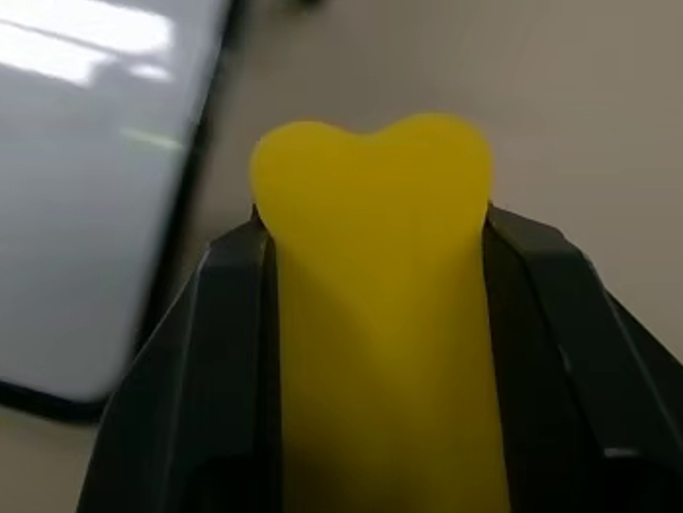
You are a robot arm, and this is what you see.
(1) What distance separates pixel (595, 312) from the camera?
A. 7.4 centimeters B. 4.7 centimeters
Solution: A
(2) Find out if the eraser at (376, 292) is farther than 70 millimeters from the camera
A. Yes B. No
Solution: A
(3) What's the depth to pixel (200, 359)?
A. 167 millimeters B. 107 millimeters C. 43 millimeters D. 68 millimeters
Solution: D
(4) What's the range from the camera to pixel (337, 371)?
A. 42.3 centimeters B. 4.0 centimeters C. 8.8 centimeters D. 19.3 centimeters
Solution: C
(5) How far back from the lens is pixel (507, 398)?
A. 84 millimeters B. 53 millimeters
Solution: A
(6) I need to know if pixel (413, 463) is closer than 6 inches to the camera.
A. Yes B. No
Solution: A
